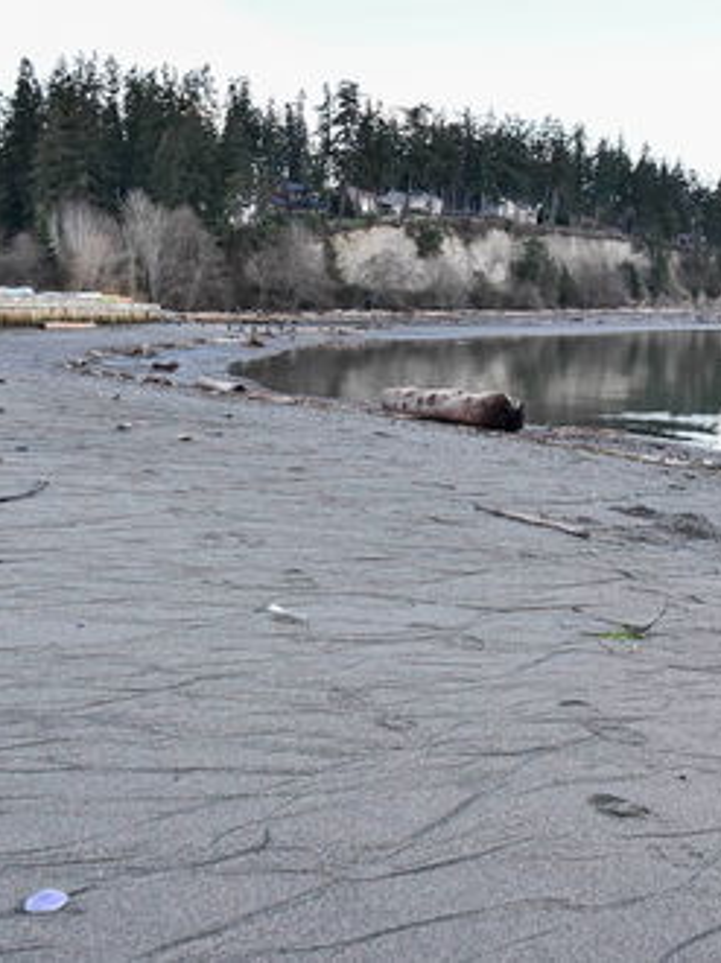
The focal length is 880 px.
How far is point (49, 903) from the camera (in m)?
1.926
